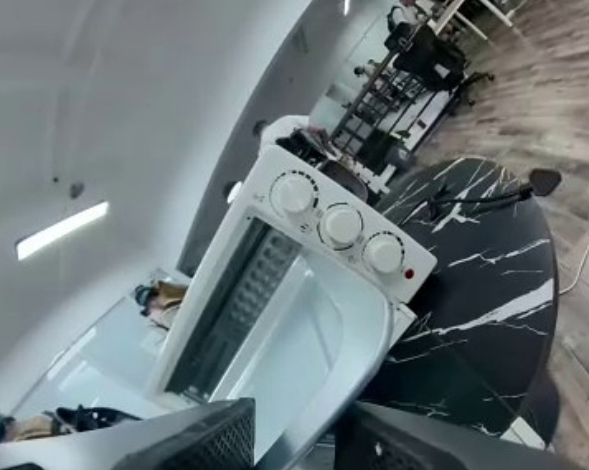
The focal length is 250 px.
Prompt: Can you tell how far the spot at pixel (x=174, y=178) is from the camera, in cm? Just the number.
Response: 347.7

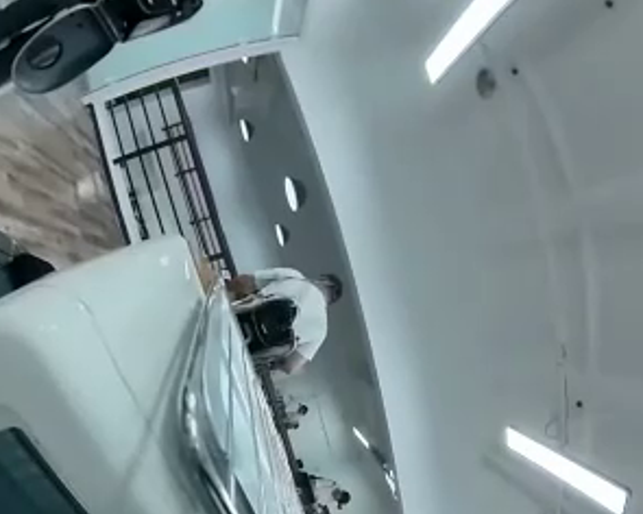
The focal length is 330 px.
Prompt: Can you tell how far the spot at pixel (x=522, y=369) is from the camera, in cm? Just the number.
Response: 303.8

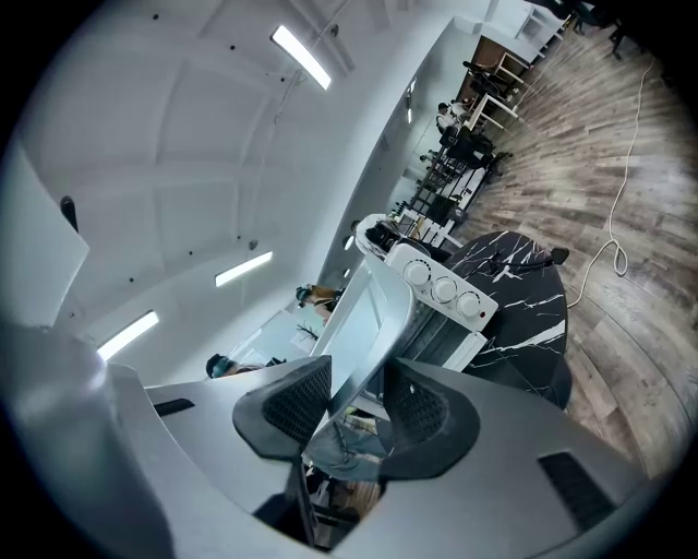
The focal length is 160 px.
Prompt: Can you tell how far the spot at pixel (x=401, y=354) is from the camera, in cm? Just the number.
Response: 55.7

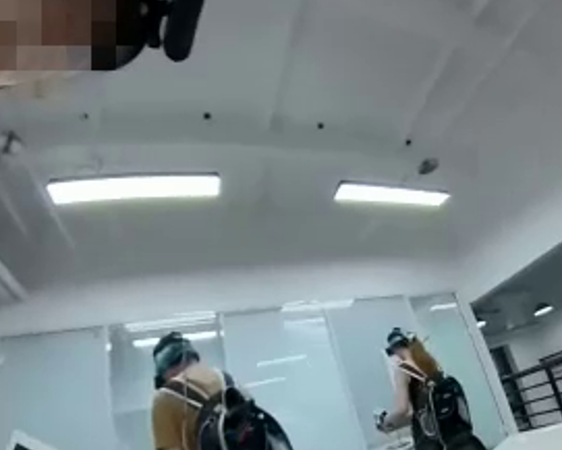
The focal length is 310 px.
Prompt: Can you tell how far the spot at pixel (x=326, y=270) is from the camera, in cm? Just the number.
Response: 366.0

